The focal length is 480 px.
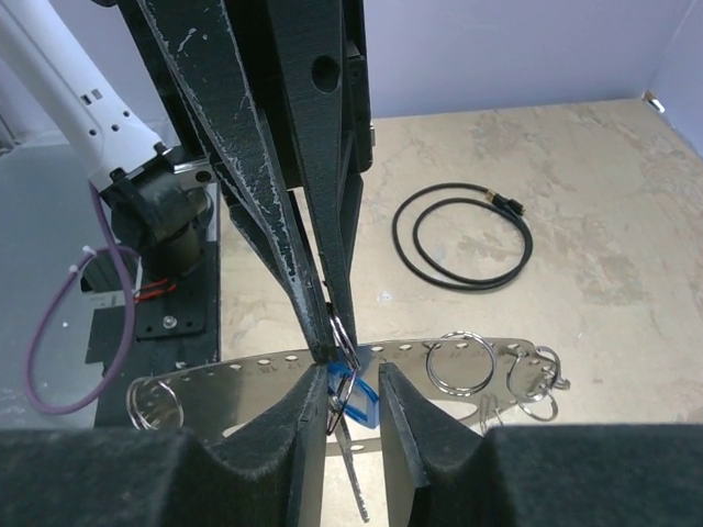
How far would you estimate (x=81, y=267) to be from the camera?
0.55m

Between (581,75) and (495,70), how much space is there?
160 mm

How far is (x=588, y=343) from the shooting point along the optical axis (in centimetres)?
50.0

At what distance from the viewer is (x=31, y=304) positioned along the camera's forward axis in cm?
51.6

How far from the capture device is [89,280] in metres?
0.53

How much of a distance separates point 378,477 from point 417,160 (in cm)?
43.9

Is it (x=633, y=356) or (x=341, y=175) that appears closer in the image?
(x=341, y=175)

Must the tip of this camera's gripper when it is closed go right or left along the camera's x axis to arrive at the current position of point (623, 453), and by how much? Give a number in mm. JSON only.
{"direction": "right", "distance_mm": 18}

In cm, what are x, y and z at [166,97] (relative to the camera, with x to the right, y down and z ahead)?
(-6.0, -5.4, 15.5)

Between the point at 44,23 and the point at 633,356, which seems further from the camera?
the point at 633,356

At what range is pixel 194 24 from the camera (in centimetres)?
12.3

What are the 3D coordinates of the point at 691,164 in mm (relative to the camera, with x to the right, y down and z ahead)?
(508, -149, 697)

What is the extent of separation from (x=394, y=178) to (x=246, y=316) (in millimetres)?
285

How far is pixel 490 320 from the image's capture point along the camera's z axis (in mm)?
516

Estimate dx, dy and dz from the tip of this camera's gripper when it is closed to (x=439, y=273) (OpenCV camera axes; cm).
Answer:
(10.2, -1.6, 40.7)

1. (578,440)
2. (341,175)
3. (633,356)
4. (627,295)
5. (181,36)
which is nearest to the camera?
(578,440)

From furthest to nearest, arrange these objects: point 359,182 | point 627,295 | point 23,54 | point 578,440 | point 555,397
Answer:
point 627,295 → point 555,397 → point 23,54 → point 359,182 → point 578,440

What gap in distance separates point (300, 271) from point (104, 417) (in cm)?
39.0

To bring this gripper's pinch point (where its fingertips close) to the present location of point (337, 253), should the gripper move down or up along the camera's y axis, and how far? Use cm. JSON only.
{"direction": "up", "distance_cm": 3.1}

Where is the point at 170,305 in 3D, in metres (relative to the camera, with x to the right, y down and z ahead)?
(-0.193, 0.045, 0.512)

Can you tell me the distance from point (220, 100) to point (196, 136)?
5.3cm

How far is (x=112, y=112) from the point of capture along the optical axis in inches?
16.54

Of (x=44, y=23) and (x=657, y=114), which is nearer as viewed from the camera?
(x=44, y=23)

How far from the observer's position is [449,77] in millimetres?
752

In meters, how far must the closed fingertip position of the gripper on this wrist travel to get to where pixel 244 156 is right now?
0.07

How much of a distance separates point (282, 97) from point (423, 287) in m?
0.42

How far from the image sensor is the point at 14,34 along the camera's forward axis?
37.9cm
